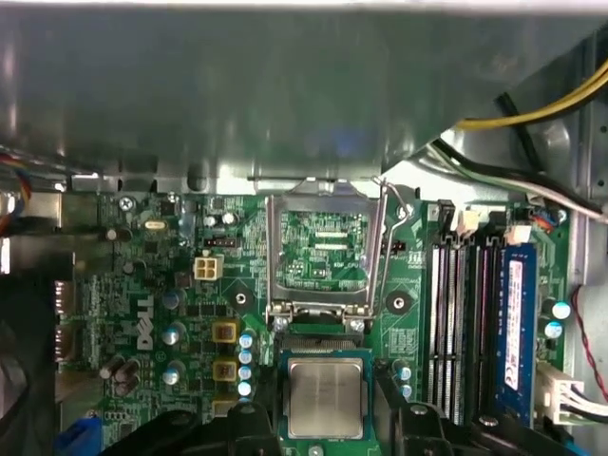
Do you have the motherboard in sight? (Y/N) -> Y
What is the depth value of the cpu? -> 14.7 cm
